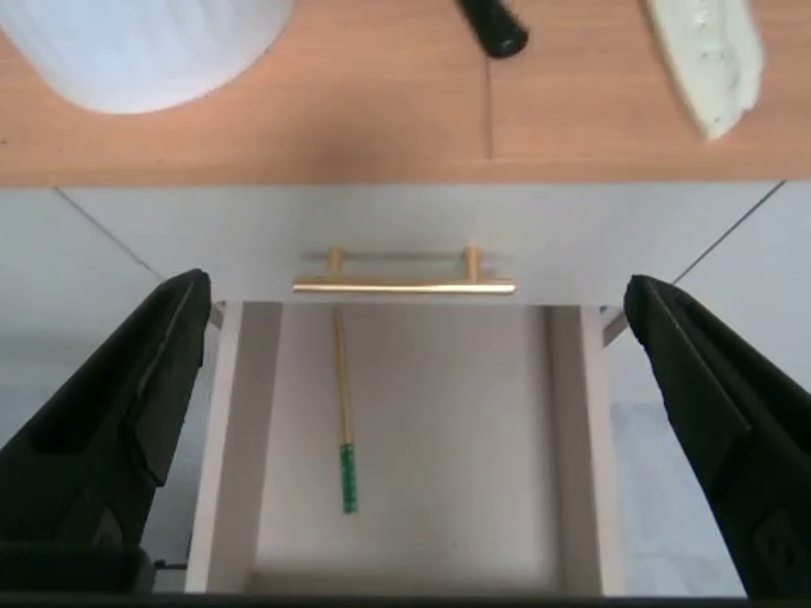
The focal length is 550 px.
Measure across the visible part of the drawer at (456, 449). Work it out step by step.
Real size ≈ 35.5 cm
Opposite edges: (205, 448), (613, 450)
Size in the image = sqrt((613 - 205)^2 + (450 - 448)^2) = 408 px
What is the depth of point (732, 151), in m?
0.218
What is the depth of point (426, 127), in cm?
23.7
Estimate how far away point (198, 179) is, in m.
0.248
